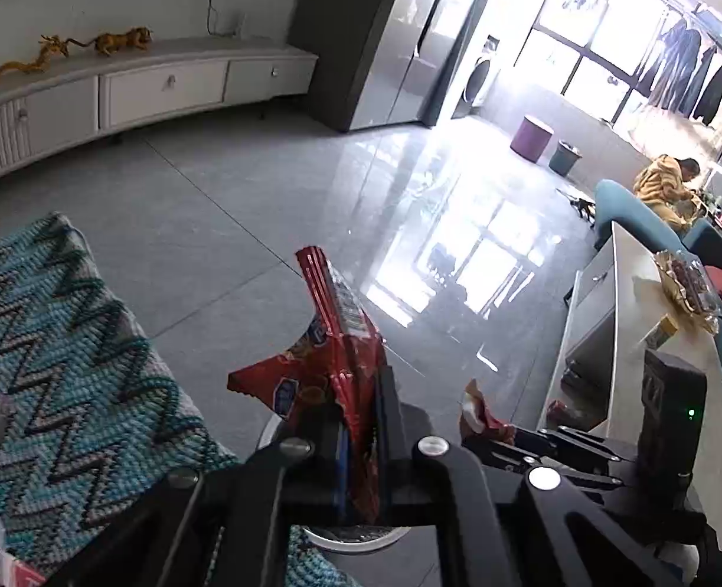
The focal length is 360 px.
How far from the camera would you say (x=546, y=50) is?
109.97 inches

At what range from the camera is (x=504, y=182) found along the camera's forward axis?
2.229 m

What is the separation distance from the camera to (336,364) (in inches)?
4.02

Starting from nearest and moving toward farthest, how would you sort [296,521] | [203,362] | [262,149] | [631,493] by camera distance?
[296,521], [631,493], [203,362], [262,149]

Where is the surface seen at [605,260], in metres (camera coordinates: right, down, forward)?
(0.879, -0.110, 1.087)

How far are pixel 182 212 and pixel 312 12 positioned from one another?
4.650ft

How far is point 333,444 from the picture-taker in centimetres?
8.6

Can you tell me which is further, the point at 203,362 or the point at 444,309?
the point at 444,309

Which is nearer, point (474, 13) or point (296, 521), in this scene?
point (296, 521)

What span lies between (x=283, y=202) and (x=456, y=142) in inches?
69.07

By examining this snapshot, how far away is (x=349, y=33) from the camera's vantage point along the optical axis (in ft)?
5.012

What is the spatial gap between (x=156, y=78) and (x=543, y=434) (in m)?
1.572

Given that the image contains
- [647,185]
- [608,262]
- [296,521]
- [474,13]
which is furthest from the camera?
[647,185]

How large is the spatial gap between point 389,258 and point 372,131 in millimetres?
1182

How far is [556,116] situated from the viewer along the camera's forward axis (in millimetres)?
3031

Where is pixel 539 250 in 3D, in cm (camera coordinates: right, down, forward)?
(92.3, -21.9, 171.3)

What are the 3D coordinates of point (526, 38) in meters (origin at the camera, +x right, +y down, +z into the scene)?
(1.749, -2.664, 2.828)

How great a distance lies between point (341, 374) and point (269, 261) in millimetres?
993

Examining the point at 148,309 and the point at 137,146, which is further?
the point at 137,146

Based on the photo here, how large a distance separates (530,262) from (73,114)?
79.90 inches

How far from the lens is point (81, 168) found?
41.04 inches

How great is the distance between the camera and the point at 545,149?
10.253ft

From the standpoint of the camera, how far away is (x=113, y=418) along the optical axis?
0.207 meters
